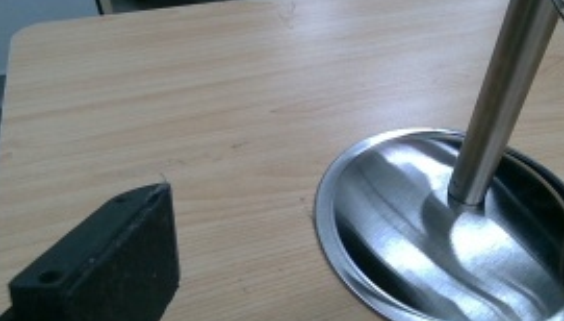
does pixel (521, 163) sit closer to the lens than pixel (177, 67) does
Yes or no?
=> yes
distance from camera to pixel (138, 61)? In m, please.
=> 0.351 meters
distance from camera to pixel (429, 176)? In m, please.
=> 0.248 meters
